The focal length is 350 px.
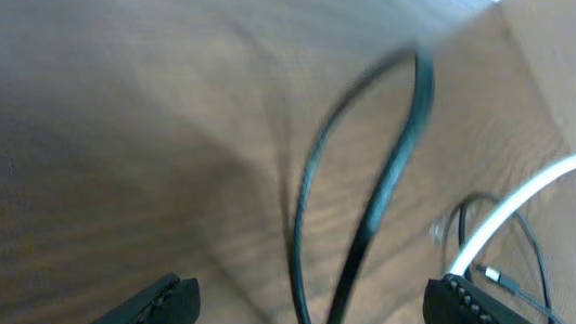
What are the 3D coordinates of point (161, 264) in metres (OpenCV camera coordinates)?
(-0.046, 0.038, 0.131)

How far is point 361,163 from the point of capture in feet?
0.731

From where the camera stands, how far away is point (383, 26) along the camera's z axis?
312 millimetres

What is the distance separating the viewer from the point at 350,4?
11.41 inches

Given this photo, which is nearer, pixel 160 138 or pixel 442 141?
pixel 160 138

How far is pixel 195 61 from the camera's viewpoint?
174 mm

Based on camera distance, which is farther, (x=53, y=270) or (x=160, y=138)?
(x=160, y=138)

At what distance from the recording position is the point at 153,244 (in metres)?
0.132

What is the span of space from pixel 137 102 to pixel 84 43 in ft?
0.096

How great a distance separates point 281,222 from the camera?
6.68 inches

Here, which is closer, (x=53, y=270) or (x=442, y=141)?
(x=53, y=270)

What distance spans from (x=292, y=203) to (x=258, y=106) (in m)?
0.054

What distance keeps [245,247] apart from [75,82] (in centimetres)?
9.2

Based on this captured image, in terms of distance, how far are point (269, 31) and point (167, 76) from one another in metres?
0.079

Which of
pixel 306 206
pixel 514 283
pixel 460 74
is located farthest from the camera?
pixel 460 74

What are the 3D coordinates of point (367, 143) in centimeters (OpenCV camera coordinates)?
(5.4, -1.2, 23.5)

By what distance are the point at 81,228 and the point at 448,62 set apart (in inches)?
15.05

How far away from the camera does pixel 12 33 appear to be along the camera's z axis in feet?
0.430

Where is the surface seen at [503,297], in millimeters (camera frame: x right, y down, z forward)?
(178, 112, 273)

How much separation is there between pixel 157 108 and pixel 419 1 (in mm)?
352

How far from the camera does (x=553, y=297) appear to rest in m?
0.334

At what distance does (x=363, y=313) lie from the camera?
0.587 ft

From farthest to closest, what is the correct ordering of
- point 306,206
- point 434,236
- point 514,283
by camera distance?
point 514,283 → point 434,236 → point 306,206
